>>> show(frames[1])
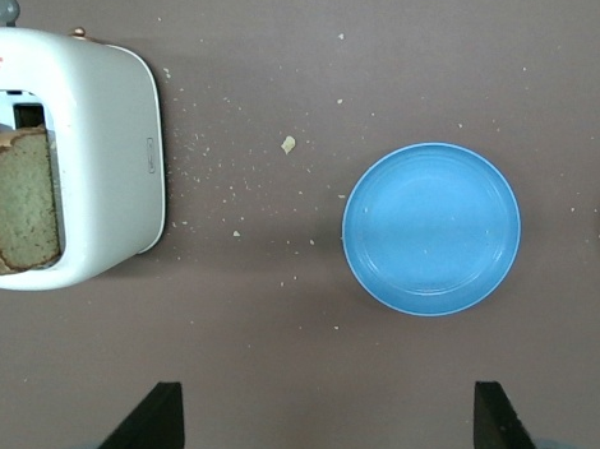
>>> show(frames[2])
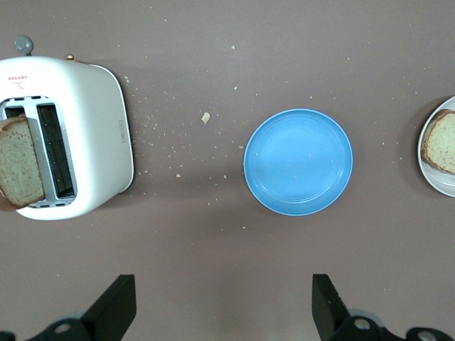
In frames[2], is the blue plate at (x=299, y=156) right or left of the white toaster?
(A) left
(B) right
B
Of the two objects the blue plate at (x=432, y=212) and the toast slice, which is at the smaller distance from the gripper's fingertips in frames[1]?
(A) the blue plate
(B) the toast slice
B
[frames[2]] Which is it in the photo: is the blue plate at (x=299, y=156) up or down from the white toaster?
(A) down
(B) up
A
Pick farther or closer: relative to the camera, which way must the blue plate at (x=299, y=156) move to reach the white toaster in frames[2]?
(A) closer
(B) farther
A
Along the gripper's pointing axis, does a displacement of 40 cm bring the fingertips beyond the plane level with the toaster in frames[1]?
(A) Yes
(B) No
A
